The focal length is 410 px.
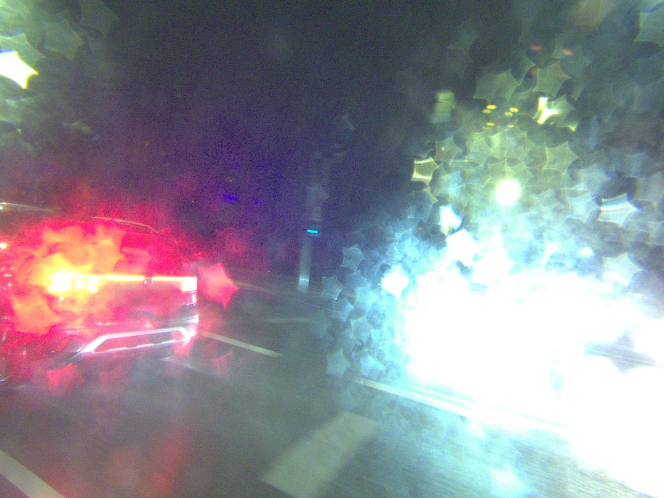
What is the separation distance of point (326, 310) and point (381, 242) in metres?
63.3

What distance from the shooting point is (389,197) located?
258 feet

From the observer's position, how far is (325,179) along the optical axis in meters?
16.7

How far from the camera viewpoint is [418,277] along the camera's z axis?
66156mm

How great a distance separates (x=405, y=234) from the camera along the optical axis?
2616 inches

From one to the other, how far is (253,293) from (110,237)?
32.1 ft

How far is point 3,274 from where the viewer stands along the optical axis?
3723 millimetres

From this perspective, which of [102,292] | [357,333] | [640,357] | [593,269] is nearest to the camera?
[102,292]

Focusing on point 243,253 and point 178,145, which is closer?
point 178,145

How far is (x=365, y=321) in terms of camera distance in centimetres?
1079

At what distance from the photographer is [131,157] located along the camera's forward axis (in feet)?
84.8

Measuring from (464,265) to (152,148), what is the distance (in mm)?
57607

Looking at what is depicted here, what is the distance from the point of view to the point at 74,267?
11.3ft

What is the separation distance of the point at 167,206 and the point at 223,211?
155ft

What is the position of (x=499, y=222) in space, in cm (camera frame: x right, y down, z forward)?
(1170, -176, 2806)

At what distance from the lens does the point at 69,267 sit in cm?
338

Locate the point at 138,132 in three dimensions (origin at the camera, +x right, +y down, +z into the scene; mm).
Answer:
(-11935, -6940, 26144)

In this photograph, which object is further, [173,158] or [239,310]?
[173,158]

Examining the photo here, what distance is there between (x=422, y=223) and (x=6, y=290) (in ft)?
210

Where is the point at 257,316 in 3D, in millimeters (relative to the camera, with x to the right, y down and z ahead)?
(-1611, 1419, 8932)

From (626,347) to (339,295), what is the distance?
10.4 metres

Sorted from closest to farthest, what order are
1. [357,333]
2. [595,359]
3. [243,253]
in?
[357,333] < [595,359] < [243,253]

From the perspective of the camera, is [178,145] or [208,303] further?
[178,145]
